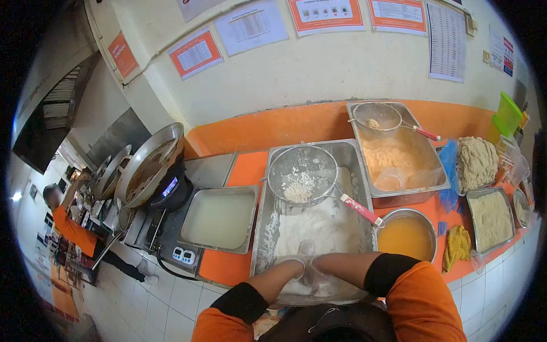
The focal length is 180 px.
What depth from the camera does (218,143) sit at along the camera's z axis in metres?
1.177

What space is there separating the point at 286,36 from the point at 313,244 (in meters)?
0.821

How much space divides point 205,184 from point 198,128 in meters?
0.420

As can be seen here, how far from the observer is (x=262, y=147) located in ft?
3.718

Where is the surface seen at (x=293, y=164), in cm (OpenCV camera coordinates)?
(7.7, -2.5, 66.3)

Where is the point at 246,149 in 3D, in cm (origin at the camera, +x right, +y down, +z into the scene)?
(-17.9, -14.5, 116.4)

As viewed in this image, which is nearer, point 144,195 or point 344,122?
point 144,195

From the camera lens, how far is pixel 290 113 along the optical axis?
3.053 ft

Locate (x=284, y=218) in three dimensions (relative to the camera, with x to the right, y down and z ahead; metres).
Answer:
(0.042, 0.177, 0.636)

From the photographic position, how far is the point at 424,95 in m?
0.618

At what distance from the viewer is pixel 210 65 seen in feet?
2.458

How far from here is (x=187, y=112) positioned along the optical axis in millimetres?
1009

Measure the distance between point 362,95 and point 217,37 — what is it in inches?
30.62

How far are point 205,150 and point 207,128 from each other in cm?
20.1

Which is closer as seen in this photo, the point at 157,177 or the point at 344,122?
the point at 157,177

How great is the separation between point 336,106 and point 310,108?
0.139 meters

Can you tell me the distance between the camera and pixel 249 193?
64.9cm

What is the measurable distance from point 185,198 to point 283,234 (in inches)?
22.38

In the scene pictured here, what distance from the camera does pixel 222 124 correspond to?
106.0 centimetres

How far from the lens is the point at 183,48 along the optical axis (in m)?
0.668
